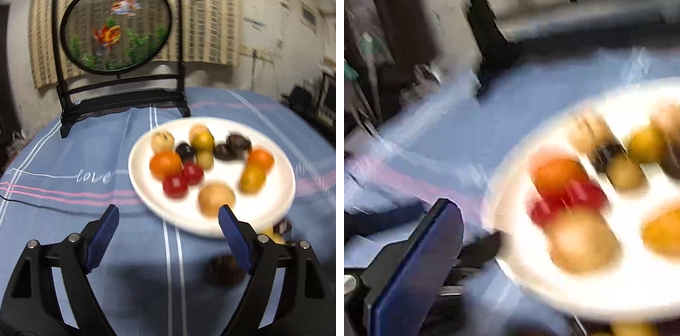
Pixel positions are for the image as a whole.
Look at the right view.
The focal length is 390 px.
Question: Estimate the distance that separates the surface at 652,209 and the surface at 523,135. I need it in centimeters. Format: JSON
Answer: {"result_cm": 21}

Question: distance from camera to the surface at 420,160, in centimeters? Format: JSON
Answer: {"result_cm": 51}

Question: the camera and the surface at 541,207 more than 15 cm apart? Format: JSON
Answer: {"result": true}

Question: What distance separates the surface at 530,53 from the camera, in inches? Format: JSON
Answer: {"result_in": 24}

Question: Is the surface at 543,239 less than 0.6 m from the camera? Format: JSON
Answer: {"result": true}

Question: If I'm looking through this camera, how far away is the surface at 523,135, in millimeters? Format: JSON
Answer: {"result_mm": 458}

